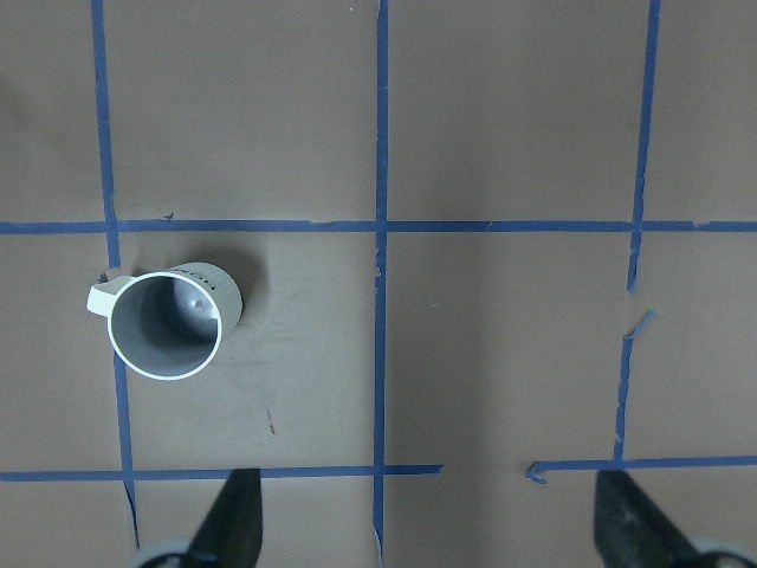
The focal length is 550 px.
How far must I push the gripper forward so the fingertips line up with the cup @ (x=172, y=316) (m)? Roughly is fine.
Around 0.34 m
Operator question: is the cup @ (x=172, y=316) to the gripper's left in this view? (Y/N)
Y
